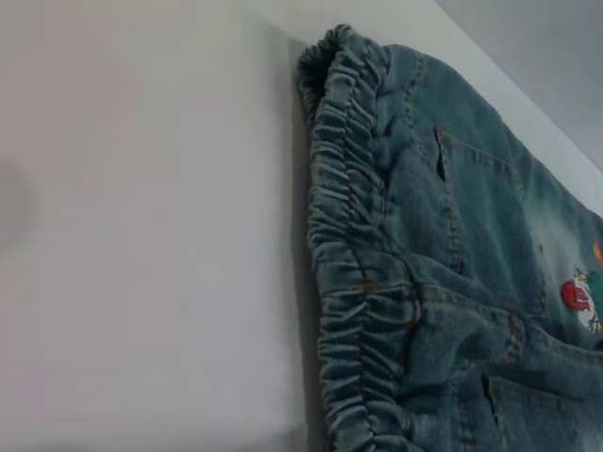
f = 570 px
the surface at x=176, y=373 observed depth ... 19.0 centimeters
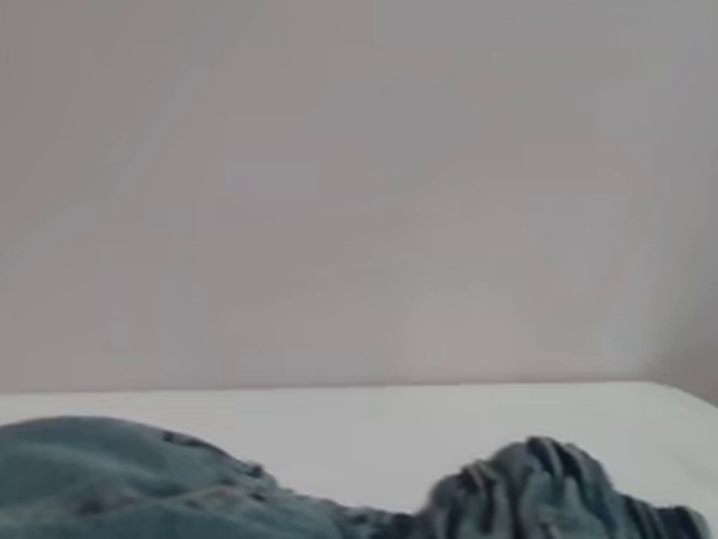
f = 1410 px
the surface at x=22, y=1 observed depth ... 43.1 centimeters
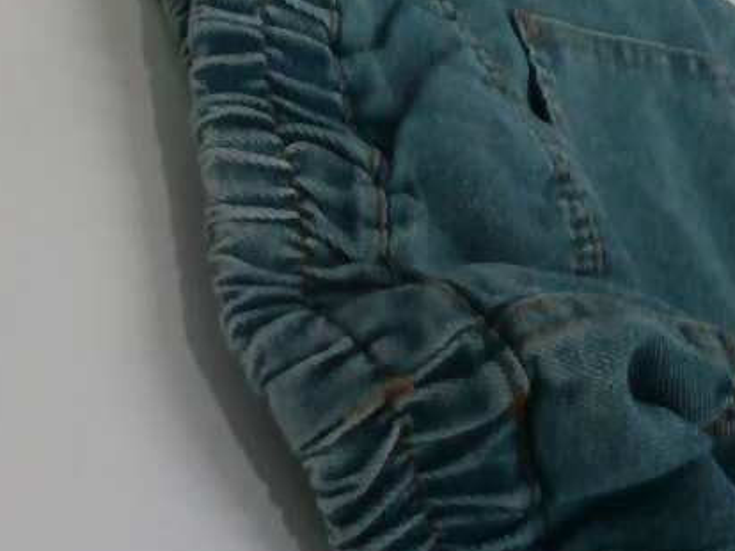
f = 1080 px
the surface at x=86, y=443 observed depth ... 20.2 centimeters
